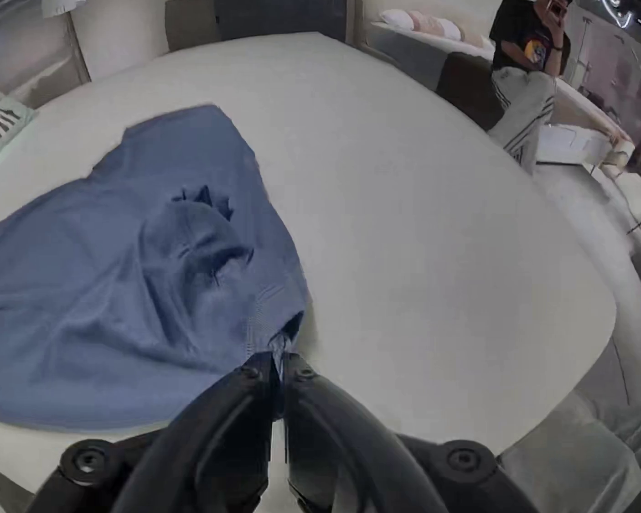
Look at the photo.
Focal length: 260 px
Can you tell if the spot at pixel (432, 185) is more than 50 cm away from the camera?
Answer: No
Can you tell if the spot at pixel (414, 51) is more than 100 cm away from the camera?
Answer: Yes
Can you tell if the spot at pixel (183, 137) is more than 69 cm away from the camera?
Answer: No
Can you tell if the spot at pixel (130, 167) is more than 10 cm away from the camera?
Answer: Yes
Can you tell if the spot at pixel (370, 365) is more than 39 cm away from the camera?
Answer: No
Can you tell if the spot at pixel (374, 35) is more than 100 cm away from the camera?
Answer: Yes
